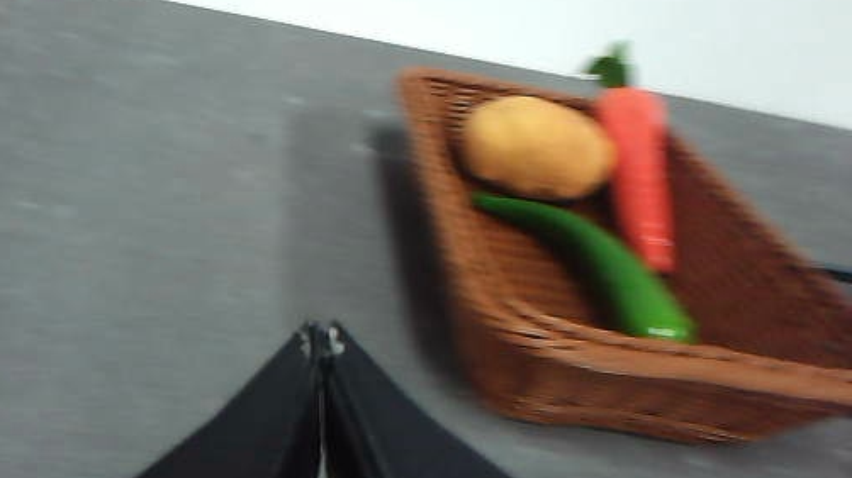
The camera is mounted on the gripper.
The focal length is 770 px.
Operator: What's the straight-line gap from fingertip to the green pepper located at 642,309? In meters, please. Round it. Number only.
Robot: 0.27
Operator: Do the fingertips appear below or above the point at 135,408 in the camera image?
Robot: above
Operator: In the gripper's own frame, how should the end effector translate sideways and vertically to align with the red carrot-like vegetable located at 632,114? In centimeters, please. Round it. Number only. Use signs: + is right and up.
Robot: (20, -5)
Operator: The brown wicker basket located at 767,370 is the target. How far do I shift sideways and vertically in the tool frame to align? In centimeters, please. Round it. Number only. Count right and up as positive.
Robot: (17, -9)
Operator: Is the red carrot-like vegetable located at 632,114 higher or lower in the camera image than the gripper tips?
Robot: higher
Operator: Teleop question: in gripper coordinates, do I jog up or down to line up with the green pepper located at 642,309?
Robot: down
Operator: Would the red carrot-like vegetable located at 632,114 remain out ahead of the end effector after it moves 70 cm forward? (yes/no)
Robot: no
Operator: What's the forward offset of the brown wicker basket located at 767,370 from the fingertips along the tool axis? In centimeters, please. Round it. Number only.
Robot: 14
